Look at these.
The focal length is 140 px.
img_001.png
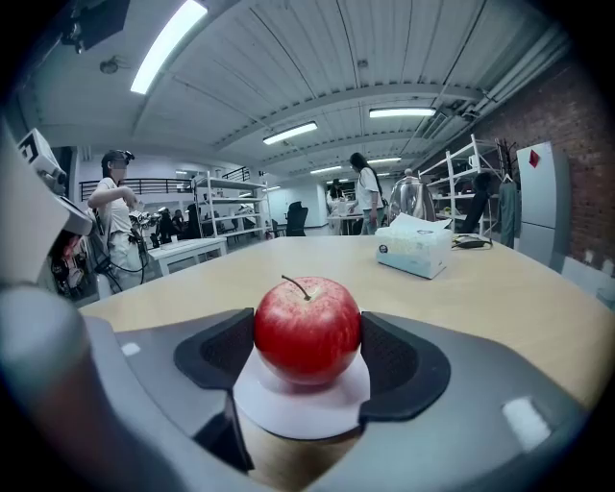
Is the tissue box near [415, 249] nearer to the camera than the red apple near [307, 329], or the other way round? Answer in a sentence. When the red apple near [307, 329] and the tissue box near [415, 249] are compared by distance to the camera, the closer is the red apple.
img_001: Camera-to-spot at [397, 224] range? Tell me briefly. From the lens, the spot at [397, 224] is about 0.29m away.
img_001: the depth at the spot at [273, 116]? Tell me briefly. The spot at [273, 116] sits 2.21m from the camera.
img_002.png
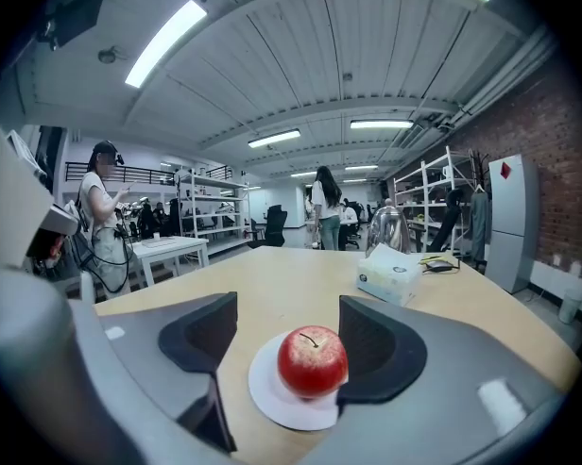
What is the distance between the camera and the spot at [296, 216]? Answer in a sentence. By my estimate, the spot at [296, 216] is 5.08m from the camera.
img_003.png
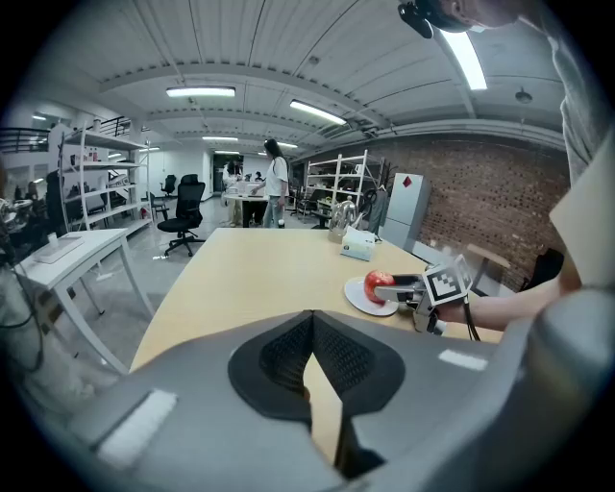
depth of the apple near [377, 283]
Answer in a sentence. The camera's distance to the apple near [377, 283] comes out to 0.32m.
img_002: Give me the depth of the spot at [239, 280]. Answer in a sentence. The estimated depth of the spot at [239, 280] from the camera is 0.44m.
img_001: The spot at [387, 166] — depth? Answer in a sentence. Seen from the camera, the spot at [387, 166] lies at a depth of 4.42m.
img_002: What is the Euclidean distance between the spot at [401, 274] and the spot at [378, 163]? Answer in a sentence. A straight line from the spot at [401, 274] to the spot at [378, 163] would be 5.63m long.
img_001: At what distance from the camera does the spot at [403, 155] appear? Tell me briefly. Measured from the camera, the spot at [403, 155] is 4.18m away.
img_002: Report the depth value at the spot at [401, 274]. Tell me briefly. The spot at [401, 274] appears at a camera distance of 0.24m.
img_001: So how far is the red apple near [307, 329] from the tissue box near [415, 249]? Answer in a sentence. In the real scene, the red apple near [307, 329] and the tissue box near [415, 249] are separated by 0.24m, point to point.
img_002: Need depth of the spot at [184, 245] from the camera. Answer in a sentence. Relative to the camera, the spot at [184, 245] sits at a depth of 0.97m.
